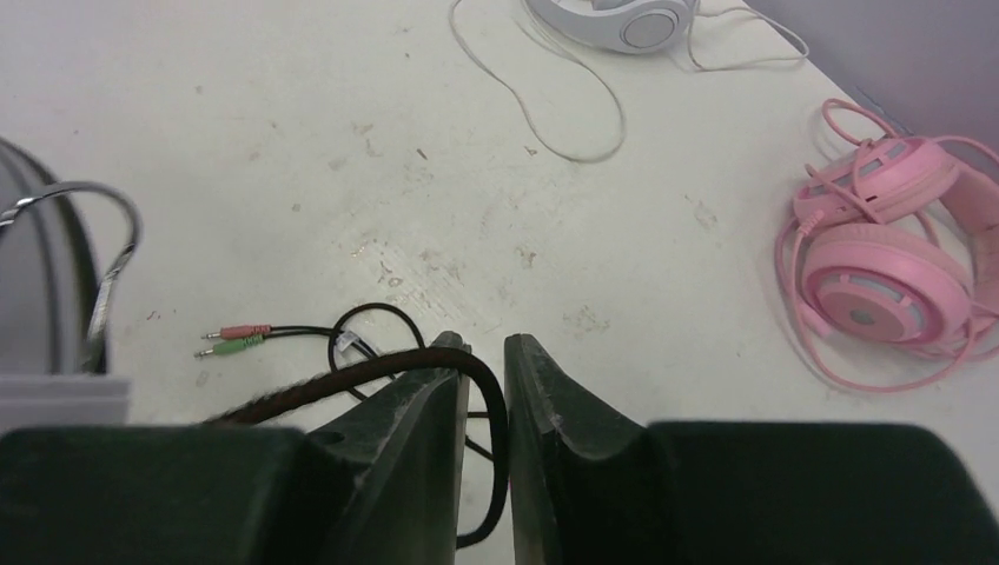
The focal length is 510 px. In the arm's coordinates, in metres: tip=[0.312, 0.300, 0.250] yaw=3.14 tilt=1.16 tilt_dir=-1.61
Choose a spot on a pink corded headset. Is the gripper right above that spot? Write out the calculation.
Pink corded headset: pixel (882, 287)
Spot straight below the gripper: (459, 398)
Error right in the image ≈ 0.285 m
Error up in the image ≈ 0.069 m
Image right, in the arm's axes = (cos(yaw), sin(yaw)) = (cos(3.14), sin(3.14)) = (-1.000, 0.002)
Image up, in the arm's axes = (-sin(yaw), cos(yaw)) = (-0.002, -1.000)
Move = error right * image right + error up * image up = 0.285 * (-1.000, 0.002) + 0.069 * (-0.002, -1.000) = (-0.285, -0.068) m
Goal = tip + move = (0.312, 0.300) + (-0.285, -0.068) = (0.027, 0.232) m
Length of the move = sqrt((-0.285)^2 + (-0.068)^2) = 0.293 m
Lined up (within 0.02 m)? 0.293 >= 0.02, so no
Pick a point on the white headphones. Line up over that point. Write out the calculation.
White headphones: pixel (629, 26)
Spot straight below the gripper: (459, 398)
Error right in the image ≈ 0.137 m
Error up in the image ≈ 0.305 m
Image right, in the arm's axes = (cos(yaw), sin(yaw)) = (cos(3.14), sin(3.14)) = (-1.000, 0.002)
Image up, in the arm's axes = (-sin(yaw), cos(yaw)) = (-0.002, -1.000)
Move = error right * image right + error up * image up = 0.137 * (-1.000, 0.002) + 0.305 * (-0.002, -1.000) = (-0.138, -0.305) m
Goal = tip + move = (0.312, 0.300) + (-0.138, -0.305) = (0.174, -0.005) m
Length of the move = sqrt((-0.138)^2 + (-0.305)^2) = 0.335 m
Lined up before moving (within 0.02 m)? 0.335 >= 0.02, so no
